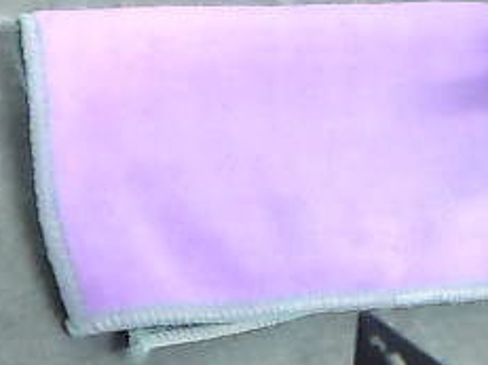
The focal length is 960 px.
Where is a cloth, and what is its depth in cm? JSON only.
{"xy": [252, 167], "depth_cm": 34.4}
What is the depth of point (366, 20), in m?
0.397
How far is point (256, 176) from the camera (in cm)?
34.3
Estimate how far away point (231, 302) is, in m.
0.316
